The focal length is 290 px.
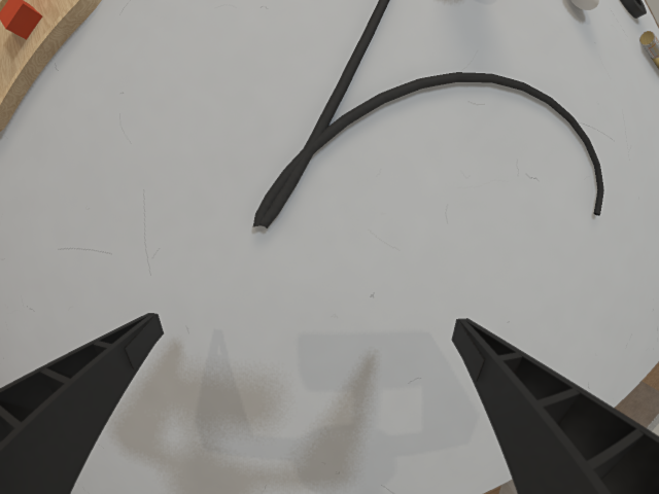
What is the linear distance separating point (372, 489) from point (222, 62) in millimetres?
290

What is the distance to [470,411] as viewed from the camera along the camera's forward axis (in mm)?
151

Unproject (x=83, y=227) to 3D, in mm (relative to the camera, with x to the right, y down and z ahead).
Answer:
(-144, -11, 124)

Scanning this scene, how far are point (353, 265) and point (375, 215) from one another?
2.5cm

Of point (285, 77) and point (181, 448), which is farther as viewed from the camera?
point (181, 448)

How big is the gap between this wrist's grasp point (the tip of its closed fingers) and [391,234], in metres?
0.07

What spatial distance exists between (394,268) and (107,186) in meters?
0.16

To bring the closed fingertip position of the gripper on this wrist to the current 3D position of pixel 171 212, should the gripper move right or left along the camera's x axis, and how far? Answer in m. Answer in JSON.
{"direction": "left", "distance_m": 0.069}

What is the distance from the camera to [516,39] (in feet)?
0.40

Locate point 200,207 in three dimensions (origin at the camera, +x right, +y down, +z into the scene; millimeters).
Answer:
(-62, -19, 127)

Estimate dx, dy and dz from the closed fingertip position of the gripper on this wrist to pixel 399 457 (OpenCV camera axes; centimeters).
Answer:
(5.6, 11.5, 6.8)

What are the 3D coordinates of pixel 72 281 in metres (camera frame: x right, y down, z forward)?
(-0.161, 0.022, 0.127)

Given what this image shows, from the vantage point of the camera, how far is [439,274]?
0.14 m

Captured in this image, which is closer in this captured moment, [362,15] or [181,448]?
[362,15]

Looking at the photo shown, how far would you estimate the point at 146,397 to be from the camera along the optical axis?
0.14 metres

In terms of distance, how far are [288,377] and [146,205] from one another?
117 millimetres

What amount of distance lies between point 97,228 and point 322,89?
0.14 meters

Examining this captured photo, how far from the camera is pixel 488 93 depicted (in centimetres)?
12.6

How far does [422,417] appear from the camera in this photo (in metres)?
0.15

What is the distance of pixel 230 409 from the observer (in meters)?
0.14

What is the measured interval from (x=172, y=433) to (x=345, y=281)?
15.8cm

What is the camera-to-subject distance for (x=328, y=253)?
13.3cm

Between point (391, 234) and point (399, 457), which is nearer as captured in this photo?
point (391, 234)

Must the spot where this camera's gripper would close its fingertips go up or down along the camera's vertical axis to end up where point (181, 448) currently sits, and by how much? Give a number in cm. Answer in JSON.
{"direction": "down", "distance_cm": 11.3}

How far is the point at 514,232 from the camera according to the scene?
0.447 feet
